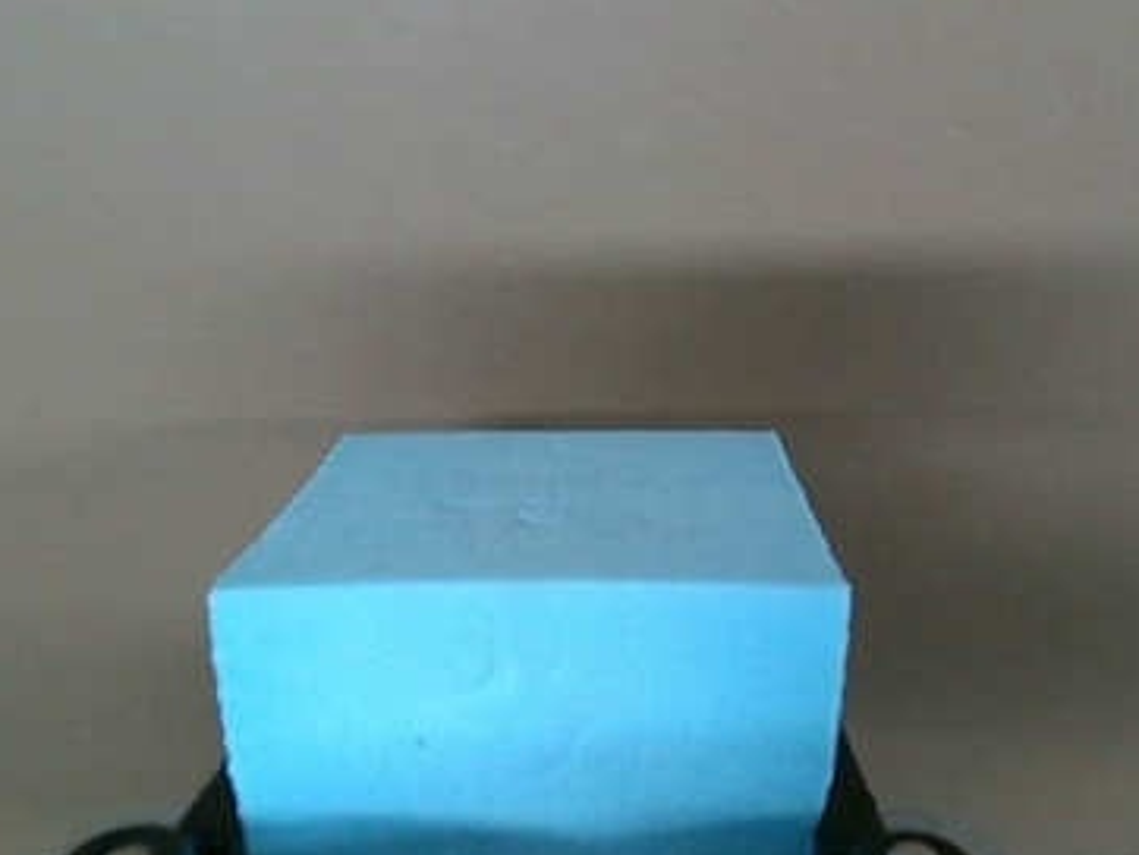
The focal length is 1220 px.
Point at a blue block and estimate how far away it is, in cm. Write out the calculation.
Location: (533, 667)
Opposite edges: (224, 727), (838, 727)
Size in the image = 838 - 224 = 614 px
Real size ≈ 6.0 cm
Depth = focal length · real size / size in the image = 1220 · 6.0 / 614 = 11.9 cm
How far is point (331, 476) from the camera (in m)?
0.145
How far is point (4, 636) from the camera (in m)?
0.222
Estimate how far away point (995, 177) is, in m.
0.201
